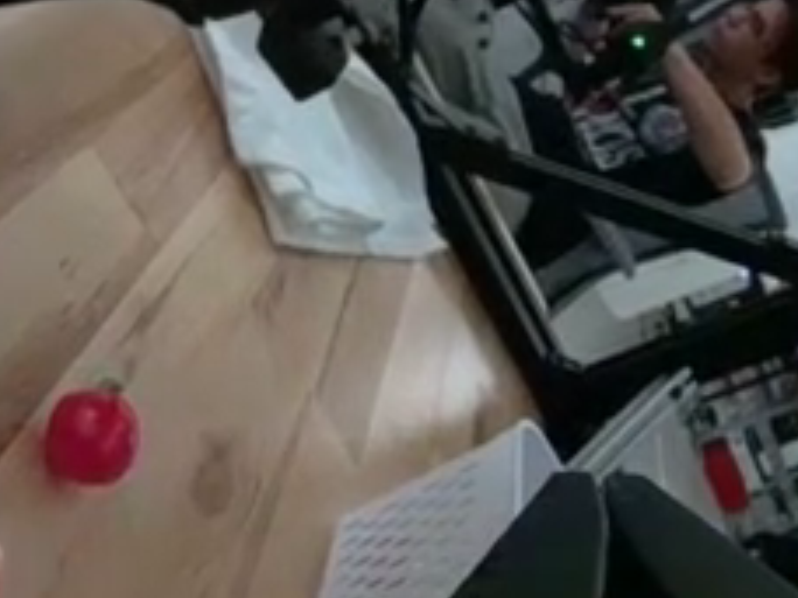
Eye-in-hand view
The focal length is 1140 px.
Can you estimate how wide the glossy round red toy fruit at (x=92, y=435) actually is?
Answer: Around 24mm, I'd say.
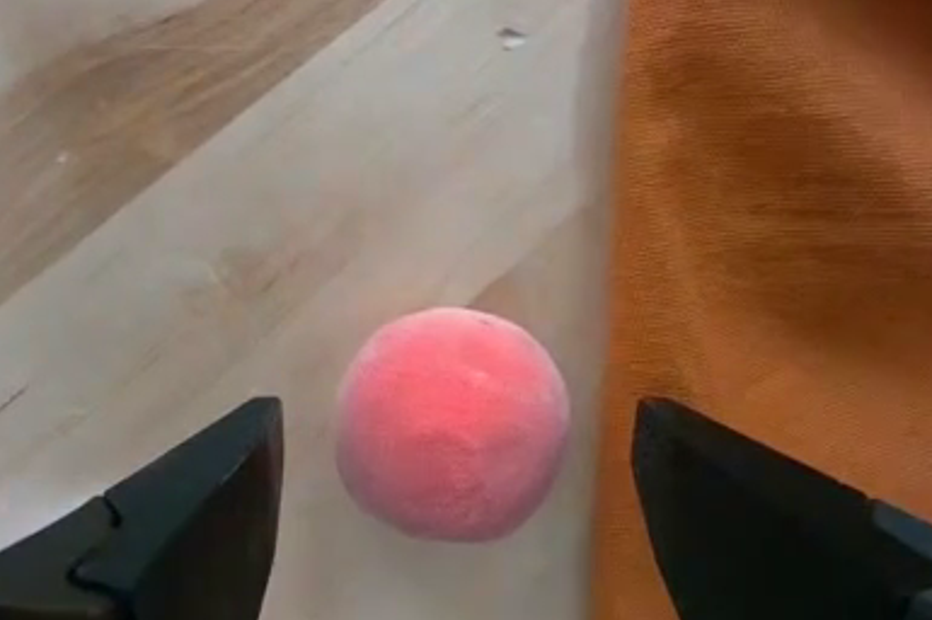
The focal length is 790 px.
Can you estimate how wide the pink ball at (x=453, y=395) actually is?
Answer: Around 32mm, I'd say.
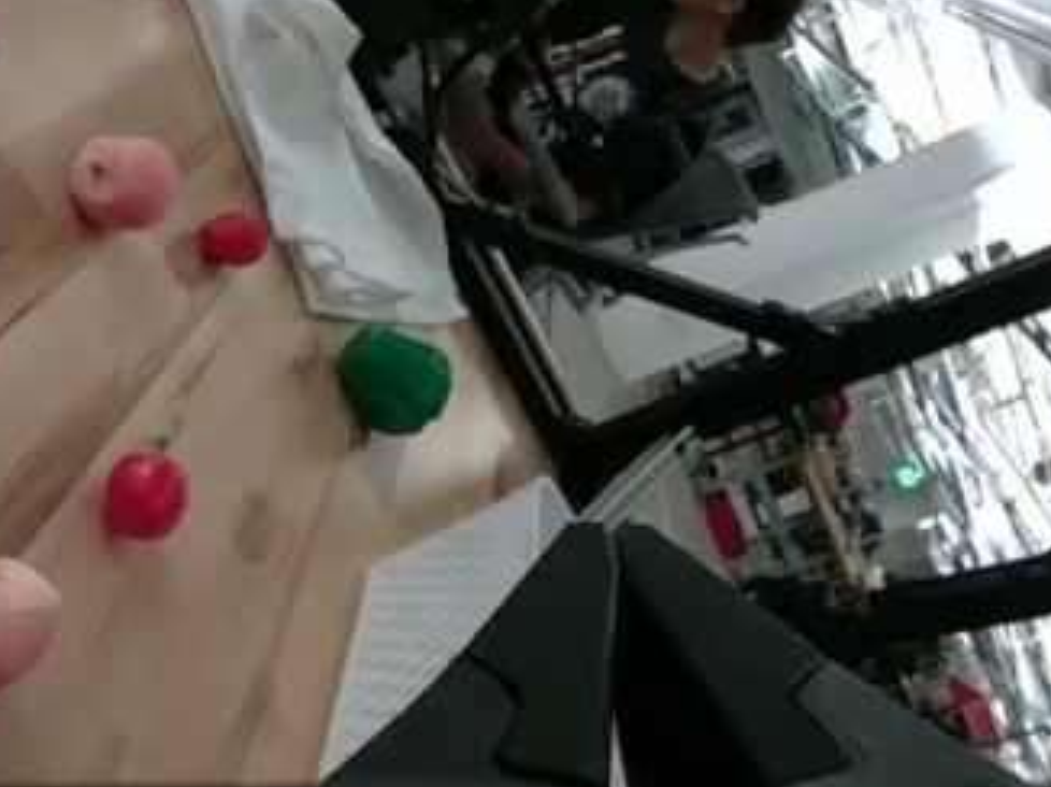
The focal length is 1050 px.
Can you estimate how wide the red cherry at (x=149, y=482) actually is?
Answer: Around 23mm, I'd say.
